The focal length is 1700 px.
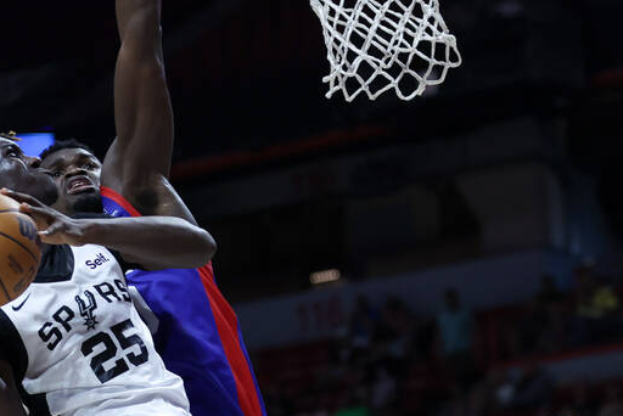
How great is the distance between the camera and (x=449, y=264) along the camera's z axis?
72.5 feet

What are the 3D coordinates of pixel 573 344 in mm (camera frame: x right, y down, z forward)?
(2914, 1529, 19159)

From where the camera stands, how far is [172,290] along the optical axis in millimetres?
4632

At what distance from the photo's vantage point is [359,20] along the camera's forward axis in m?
5.70

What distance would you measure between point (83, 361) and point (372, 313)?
17362 millimetres

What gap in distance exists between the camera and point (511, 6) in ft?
67.9

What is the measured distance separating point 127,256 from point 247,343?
18649mm

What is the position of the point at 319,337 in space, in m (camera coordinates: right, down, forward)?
(0.10, 1.67, 21.92)

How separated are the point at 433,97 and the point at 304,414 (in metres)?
4.56

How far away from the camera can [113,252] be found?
4.43 m

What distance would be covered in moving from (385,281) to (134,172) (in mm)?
17486

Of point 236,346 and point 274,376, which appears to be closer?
point 236,346

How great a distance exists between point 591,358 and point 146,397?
50.0 ft

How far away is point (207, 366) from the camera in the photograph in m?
4.55

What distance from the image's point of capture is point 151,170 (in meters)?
4.49

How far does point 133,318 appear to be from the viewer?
425 centimetres

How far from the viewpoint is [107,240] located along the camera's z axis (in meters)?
3.83

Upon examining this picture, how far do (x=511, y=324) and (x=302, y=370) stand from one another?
258 centimetres

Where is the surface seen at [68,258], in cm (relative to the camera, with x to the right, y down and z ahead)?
(-62, 13, 430)
